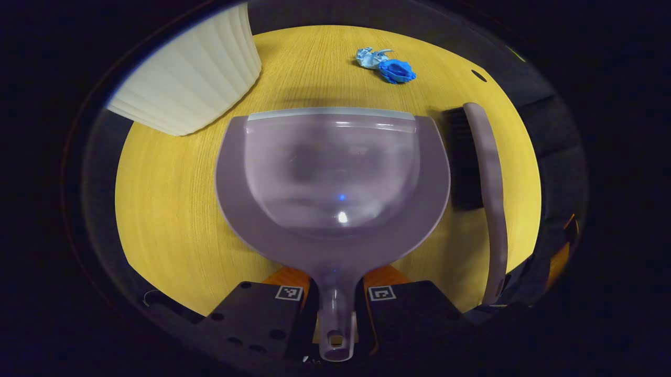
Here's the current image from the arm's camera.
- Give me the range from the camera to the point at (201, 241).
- 14.8 cm
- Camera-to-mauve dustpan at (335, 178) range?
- 14.9 cm
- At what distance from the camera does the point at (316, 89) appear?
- 17.6 cm
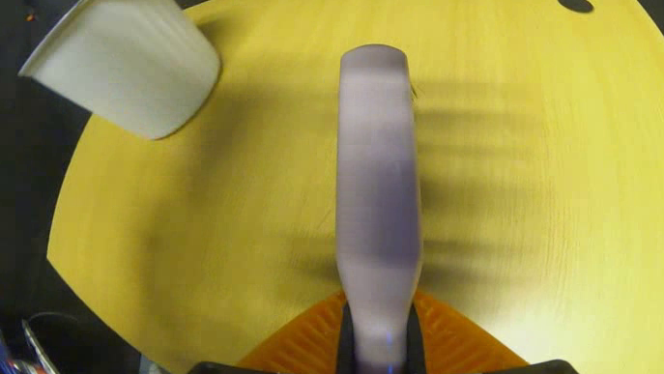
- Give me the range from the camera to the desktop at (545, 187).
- 20.0 cm
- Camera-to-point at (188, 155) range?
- 34.0 cm
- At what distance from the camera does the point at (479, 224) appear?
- 21.1 cm
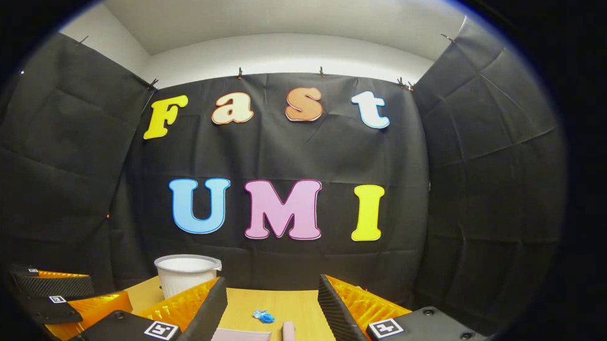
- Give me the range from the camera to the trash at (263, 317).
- 46.8 cm
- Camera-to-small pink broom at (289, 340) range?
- 32.8 cm
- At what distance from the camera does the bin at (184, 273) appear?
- 39.4 cm
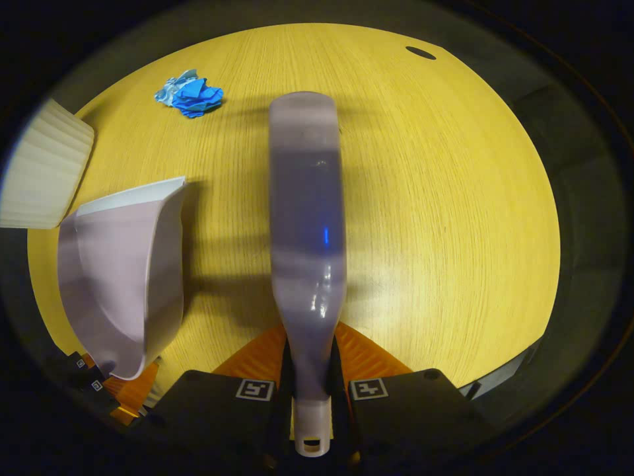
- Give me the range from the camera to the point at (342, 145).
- 14.0 cm
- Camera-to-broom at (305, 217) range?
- 9.3 cm
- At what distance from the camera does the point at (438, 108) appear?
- 14.8 cm
